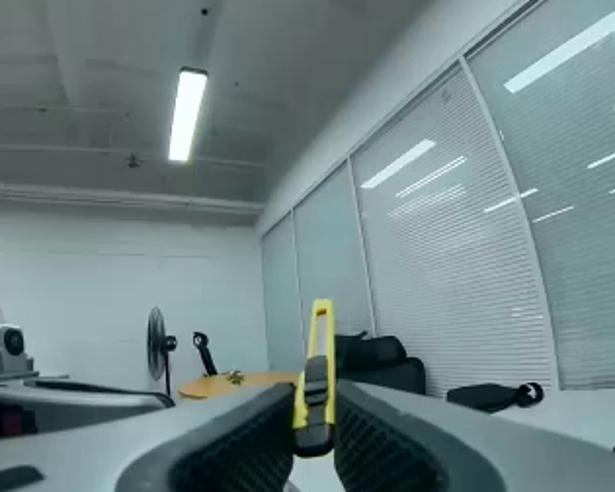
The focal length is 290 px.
[request] How far off is the point at <545, 112> from whoever took this picture in m? Leave out the unit.
[reply] 0.93
[request] What's the straight distance from the point at <545, 112> over to the point at <90, 12> in m? Leave out the unit.
[reply] 3.35
[request] how far between the point at <451, 291> and the point at <403, 303>
Give it in m. Leave out the unit.
[reply] 0.36
[request] The point at <451, 291> or the point at <90, 12>: which one is nearer the camera?
[reply] point at <451, 291>
[request] I'd like the distance from the camera to the point at <403, 303>. Give it in m. Leave out the unit.
[reply] 1.65
[request] depth from camera for the point at <485, 20>
Give it in m. Leave out the unit.
[reply] 1.11
